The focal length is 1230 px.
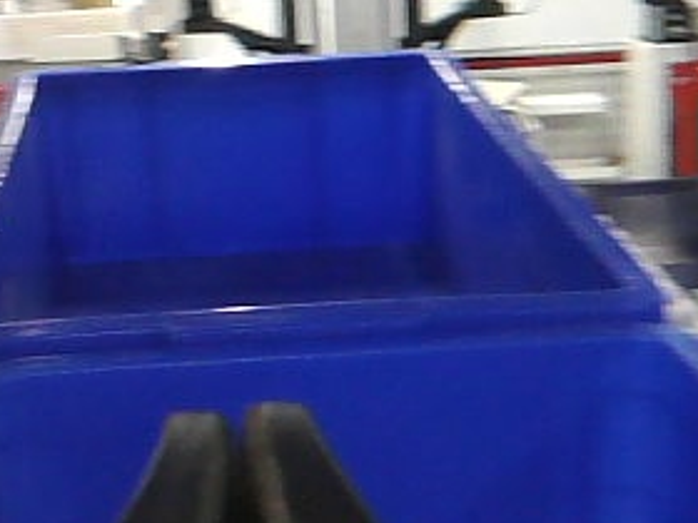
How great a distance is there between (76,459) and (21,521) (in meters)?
0.037

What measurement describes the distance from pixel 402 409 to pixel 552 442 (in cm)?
7.2

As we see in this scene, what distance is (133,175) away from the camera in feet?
3.187

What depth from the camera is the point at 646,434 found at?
57.9 centimetres

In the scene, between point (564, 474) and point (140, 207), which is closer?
point (564, 474)

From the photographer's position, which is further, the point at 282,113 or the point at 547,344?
the point at 282,113

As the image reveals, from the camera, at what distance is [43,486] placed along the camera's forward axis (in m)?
0.550

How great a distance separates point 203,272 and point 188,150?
0.100 meters

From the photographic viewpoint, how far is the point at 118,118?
952 mm

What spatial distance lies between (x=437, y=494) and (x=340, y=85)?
45.5 cm

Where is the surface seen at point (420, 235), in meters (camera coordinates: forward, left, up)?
(1.007, -0.058, 0.022)

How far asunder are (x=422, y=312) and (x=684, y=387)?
116 mm

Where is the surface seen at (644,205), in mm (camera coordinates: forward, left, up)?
(1112, -259, 51)

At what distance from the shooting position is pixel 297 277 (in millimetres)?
974

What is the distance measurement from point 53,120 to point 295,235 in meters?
0.219

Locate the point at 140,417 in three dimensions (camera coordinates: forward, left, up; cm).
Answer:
(54.6, 9.3, -7.0)

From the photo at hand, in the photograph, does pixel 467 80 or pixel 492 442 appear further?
pixel 467 80

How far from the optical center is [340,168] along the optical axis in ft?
3.251

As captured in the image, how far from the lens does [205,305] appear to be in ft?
3.076

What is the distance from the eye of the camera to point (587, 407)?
0.573m

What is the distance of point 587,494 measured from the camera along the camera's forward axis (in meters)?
0.595
